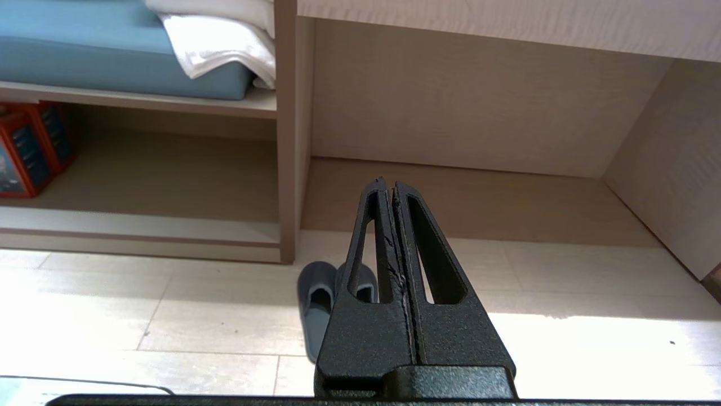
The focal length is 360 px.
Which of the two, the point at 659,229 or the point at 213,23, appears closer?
the point at 213,23

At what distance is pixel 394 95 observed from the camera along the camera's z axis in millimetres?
1224

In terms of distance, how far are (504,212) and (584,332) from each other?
44.6cm

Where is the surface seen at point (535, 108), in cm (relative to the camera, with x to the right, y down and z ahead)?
(61.1, -33.0, 126.3)

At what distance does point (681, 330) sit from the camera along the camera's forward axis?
91.4cm

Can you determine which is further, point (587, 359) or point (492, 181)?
point (492, 181)

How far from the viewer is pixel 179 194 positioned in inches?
39.14

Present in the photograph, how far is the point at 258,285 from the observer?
0.89 m

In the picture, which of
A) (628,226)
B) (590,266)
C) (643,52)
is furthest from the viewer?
(628,226)

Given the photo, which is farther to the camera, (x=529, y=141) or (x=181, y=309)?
(x=529, y=141)

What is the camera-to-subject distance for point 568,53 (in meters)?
1.14

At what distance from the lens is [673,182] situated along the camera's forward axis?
1.14m

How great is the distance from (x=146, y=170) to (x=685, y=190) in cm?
162.7

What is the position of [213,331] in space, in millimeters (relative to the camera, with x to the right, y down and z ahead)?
(-321, 278, 783)

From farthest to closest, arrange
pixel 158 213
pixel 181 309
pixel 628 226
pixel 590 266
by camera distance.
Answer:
pixel 628 226 → pixel 590 266 → pixel 158 213 → pixel 181 309

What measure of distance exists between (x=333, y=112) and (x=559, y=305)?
90.1 cm

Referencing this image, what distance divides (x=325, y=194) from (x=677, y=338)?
101.9 centimetres

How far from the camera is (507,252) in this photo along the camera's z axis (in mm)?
1071

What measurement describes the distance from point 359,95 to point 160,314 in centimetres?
86.0

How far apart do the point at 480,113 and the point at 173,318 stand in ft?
3.66

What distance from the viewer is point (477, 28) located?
60.6 centimetres

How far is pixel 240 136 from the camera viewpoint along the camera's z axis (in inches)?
48.90

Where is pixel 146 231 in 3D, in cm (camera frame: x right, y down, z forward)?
(-52.6, 7.0, 88.3)
